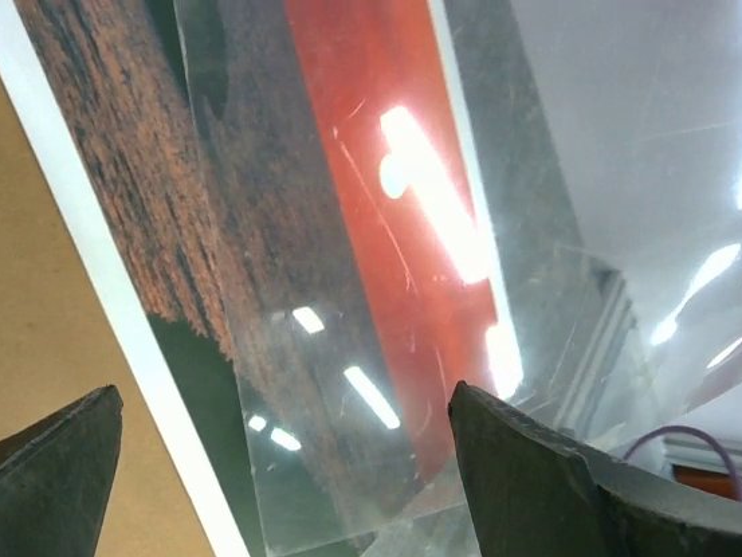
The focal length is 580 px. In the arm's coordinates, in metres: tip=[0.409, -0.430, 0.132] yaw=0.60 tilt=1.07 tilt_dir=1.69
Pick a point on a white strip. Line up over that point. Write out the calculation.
White strip: at (164, 399)
Where the gripper would land: (104, 372)
Error right in the picture ≈ 0.028 m
Error up in the picture ≈ -0.013 m
Picture right, in the arm's axes = (cos(yaw), sin(yaw)) = (cos(0.60), sin(0.60)) = (0.825, 0.565)
Picture up, in the arm's axes = (-sin(yaw), cos(yaw)) = (-0.565, 0.825)
Move = error right × picture right + error up × picture up = 0.028 × (0.825, 0.565) + (-0.013) × (-0.565, 0.825) = (0.030, 0.005) m
Goal = tip + move = (0.409, -0.430) + (0.030, 0.005) = (0.439, -0.425) m
Distance to move = √(0.030² + 0.005²) = 0.030 m
Already lined up (within 0.02 m)? 0.030 ≥ 0.02, so no
